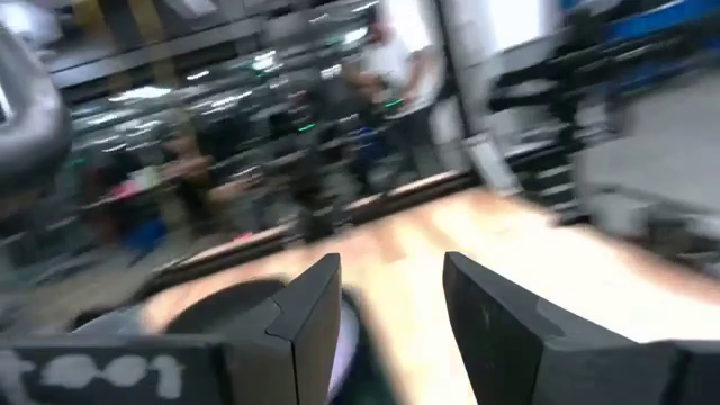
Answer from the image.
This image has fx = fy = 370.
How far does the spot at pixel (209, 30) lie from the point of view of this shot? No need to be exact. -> 350 centimetres
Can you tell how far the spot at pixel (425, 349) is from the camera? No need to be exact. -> 37 centimetres
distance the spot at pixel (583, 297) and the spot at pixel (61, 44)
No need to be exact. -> 474 centimetres
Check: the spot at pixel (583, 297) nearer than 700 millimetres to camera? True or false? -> True
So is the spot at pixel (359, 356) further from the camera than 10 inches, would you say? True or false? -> True
